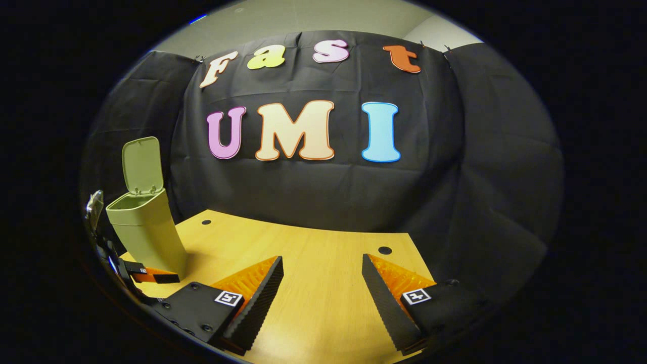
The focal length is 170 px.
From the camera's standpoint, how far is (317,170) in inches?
27.28

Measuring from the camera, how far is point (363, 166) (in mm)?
657

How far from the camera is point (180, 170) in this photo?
0.832m

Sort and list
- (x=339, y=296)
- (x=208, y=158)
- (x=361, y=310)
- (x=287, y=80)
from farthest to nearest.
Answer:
(x=208, y=158)
(x=287, y=80)
(x=339, y=296)
(x=361, y=310)

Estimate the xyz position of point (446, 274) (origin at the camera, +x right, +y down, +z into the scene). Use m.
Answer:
(0.711, 0.485, 0.626)

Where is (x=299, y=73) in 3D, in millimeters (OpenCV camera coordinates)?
(-96, -675, 580)

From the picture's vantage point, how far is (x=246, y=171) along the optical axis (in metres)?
0.746

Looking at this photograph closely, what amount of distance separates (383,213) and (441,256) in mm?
511

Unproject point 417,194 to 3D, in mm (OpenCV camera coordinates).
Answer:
(447, -17, 665)

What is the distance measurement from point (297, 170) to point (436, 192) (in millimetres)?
663

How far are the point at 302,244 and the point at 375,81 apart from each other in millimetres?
868

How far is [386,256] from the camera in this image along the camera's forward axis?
53.8cm

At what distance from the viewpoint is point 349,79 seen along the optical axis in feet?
1.843

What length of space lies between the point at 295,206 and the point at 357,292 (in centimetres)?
50.6

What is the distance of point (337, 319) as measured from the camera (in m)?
0.284

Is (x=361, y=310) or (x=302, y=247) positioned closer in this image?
(x=361, y=310)

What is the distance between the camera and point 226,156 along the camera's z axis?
0.733m

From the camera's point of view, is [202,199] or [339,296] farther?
[202,199]

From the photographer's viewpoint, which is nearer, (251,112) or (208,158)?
(251,112)

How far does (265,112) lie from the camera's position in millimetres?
647

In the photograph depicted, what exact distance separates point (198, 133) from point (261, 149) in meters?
0.499

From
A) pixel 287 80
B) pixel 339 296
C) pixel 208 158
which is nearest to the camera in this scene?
pixel 339 296

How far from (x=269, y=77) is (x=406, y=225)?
108.4 cm
